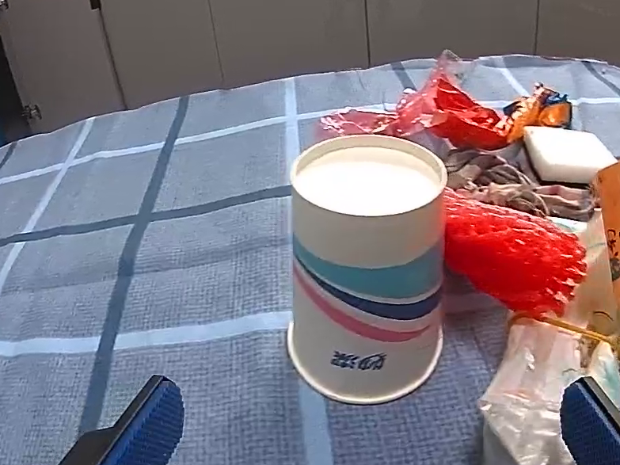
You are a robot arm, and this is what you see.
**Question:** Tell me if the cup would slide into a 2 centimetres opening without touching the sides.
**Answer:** nope

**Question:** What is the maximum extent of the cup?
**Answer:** around 10.4 centimetres

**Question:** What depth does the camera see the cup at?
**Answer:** About 15.5 centimetres.

